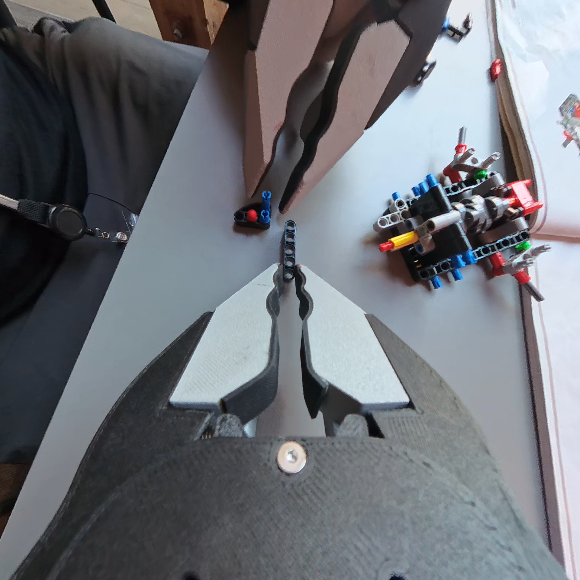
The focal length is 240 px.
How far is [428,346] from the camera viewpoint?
0.16 m

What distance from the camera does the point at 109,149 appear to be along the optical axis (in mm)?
280

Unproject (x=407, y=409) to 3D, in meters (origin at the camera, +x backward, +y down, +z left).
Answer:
(-0.063, 0.031, -0.030)

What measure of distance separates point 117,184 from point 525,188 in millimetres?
380

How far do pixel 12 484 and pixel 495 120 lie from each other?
111.7 cm

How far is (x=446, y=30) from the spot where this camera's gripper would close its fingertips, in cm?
25.1

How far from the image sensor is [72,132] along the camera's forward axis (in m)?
0.26

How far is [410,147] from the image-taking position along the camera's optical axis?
0.609 ft

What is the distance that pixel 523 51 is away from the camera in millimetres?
206

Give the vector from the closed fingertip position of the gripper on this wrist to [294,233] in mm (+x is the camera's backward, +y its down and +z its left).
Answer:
(-5, -22, -3)

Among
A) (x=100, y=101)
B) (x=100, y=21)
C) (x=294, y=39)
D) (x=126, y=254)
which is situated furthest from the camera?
(x=100, y=21)

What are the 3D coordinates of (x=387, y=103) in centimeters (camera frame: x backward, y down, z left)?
(-13.0, -10.0, -5.2)

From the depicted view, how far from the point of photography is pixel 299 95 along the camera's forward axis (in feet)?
0.60

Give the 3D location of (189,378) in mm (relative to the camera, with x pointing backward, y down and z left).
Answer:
(-70, 26, 29)

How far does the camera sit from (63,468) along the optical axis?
128 millimetres

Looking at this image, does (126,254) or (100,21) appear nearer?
(126,254)

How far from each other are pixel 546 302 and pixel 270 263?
0.629ft

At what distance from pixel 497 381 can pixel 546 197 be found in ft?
0.43

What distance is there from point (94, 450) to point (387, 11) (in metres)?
0.19

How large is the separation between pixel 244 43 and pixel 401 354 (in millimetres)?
247

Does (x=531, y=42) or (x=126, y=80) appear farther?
(x=126, y=80)

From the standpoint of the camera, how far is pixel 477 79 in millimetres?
204

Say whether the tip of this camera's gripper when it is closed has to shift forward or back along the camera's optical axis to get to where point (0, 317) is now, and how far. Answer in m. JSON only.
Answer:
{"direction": "forward", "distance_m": 0.065}

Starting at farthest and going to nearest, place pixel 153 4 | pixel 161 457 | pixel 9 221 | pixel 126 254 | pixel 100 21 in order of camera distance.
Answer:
pixel 153 4, pixel 100 21, pixel 9 221, pixel 126 254, pixel 161 457

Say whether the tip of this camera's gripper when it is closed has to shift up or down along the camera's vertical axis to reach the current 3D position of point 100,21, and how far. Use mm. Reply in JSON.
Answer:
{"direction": "up", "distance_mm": 323}

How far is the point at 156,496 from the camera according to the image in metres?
0.04

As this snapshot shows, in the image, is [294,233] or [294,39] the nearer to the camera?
[294,39]
